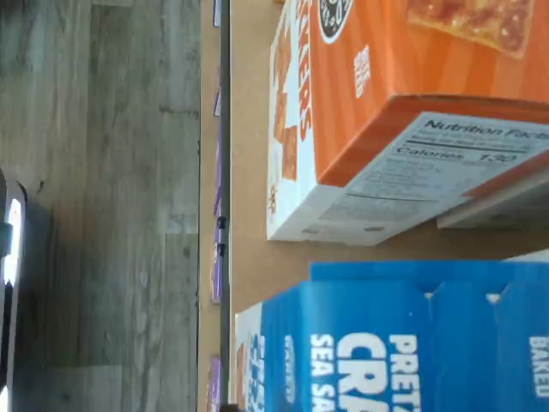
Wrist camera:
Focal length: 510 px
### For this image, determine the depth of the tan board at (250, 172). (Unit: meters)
0.343

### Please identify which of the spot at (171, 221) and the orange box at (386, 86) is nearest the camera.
orange box at (386, 86)

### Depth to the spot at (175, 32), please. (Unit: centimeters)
114.9

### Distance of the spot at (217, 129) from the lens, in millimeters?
1043

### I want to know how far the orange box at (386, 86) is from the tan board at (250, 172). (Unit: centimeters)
21.3

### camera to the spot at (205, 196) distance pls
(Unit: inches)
39.7

